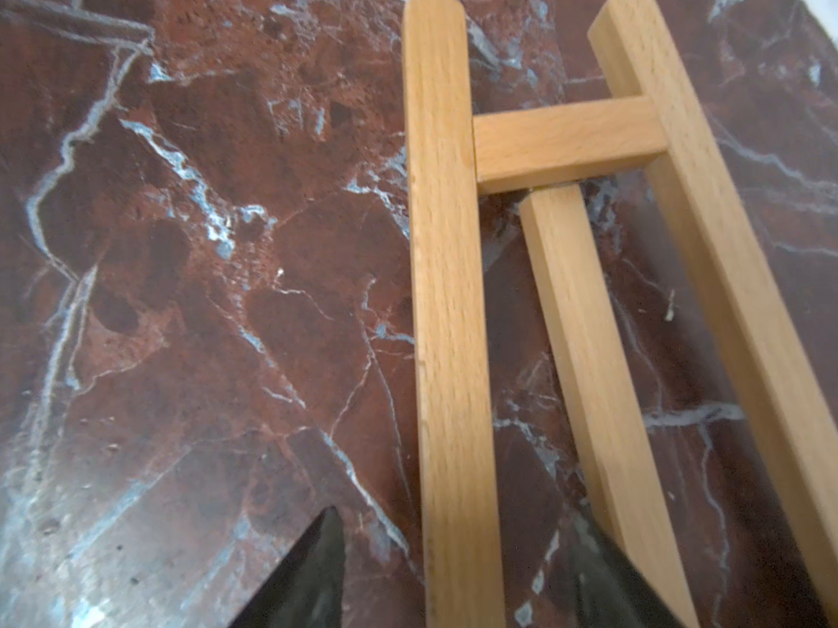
Please state the horizontal and vertical adjustment that aligns the gripper's axis with the pale slatted easel at (470, 154).
(1) right: 0.4 cm, up: 7.4 cm (2) right: 0.4 cm, down: 7.4 cm
=> (1) right: 0.4 cm, up: 7.4 cm
Along the gripper's axis, how far is the pale slatted easel at (470, 154) ahead of the jaws?
(1) 9.6 cm (2) 5.5 cm
=> (2) 5.5 cm
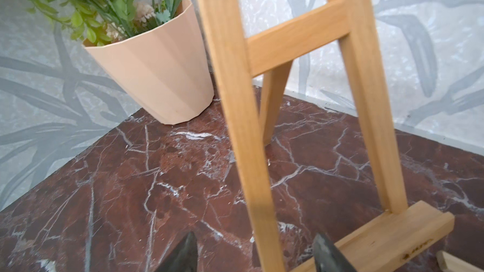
Along the gripper's axis, how far is the pale slatted easel at (404, 231) ahead of the jaws?
(1) 2.4 cm (2) 1.1 cm (3) 5.1 cm (4) 10.8 cm
=> (3) 5.1 cm
